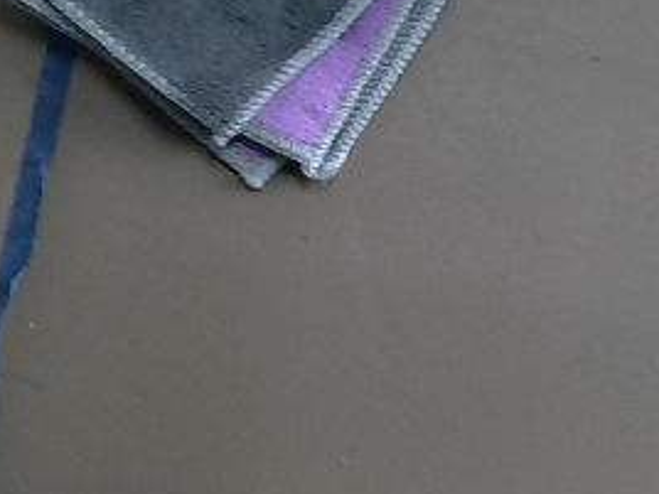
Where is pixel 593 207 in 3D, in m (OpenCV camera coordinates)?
(0.087, -0.013, 0.375)

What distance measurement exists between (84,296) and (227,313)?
46 millimetres

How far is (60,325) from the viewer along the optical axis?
36.2cm

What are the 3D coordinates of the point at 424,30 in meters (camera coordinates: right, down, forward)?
(0.031, -0.070, 0.379)

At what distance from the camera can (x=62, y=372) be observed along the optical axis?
35.9 cm

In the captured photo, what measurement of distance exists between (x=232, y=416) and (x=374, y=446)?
0.152 ft

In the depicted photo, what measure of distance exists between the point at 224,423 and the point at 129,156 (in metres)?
0.09

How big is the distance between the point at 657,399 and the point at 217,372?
142 millimetres

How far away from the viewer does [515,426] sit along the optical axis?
359 millimetres

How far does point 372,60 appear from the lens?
374 millimetres

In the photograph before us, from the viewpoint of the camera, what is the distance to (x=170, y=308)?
364mm

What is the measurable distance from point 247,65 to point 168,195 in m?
0.05

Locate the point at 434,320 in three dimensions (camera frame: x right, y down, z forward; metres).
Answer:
(0.034, 0.024, 0.366)

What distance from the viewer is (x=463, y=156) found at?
0.38 m

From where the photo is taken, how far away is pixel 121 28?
14.58 inches

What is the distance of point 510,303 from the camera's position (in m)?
0.37

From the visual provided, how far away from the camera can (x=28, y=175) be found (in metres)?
0.37

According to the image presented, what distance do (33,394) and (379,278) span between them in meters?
0.12
